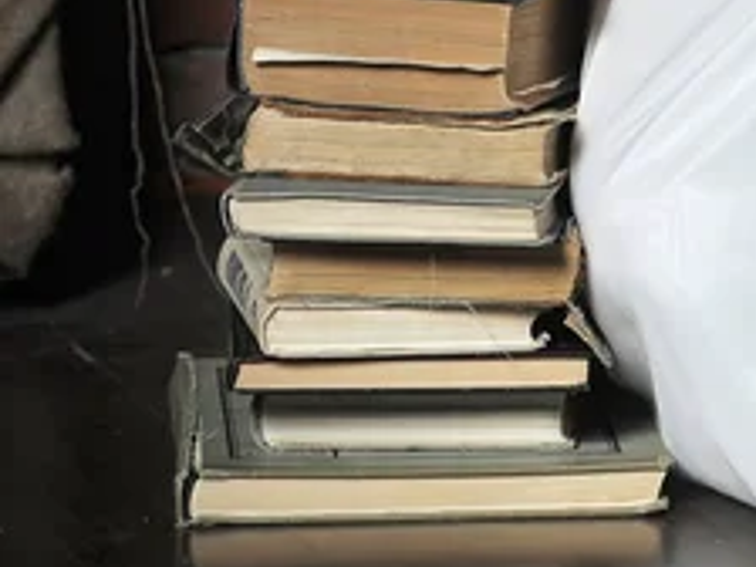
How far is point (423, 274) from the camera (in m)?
2.839
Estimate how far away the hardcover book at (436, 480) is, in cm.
281.1
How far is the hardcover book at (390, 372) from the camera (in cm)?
282.4
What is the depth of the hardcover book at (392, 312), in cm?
282.8
